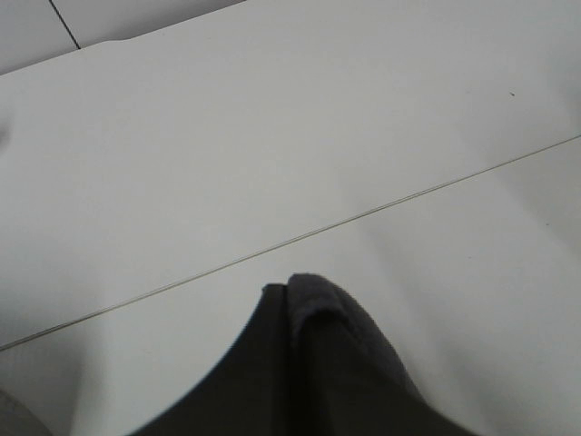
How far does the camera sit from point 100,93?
0.764 metres
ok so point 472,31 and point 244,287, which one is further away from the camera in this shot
point 472,31
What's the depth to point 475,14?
0.705 metres
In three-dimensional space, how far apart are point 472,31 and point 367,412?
0.725 metres
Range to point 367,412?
0.064 metres
